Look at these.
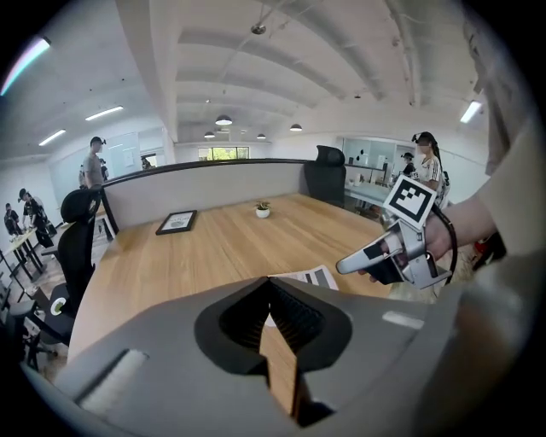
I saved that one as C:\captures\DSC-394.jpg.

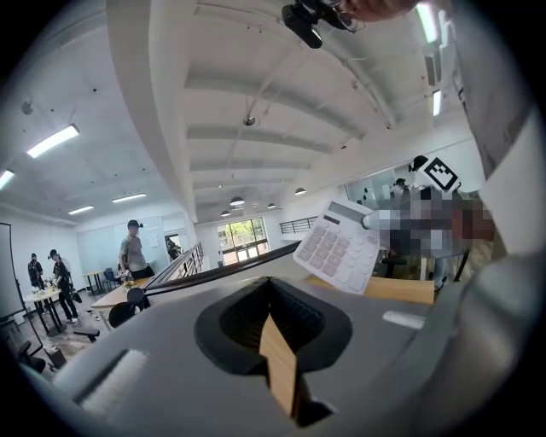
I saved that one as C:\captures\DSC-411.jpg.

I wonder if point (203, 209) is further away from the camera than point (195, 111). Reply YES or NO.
YES
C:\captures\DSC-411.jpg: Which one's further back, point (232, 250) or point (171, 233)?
point (232, 250)
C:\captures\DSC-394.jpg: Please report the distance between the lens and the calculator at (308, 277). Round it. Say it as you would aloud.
twenty-nine centimetres
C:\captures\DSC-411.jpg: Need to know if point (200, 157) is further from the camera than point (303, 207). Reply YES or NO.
NO
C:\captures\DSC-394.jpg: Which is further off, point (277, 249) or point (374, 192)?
point (374, 192)
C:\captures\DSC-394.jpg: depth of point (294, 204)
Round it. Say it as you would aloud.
seventy-nine centimetres
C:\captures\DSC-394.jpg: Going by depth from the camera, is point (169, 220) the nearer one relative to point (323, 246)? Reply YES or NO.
NO
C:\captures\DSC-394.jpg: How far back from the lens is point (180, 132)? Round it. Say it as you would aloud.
four hundred twenty-seven centimetres
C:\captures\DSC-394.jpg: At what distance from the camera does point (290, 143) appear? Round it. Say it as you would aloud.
five hundred forty-two centimetres
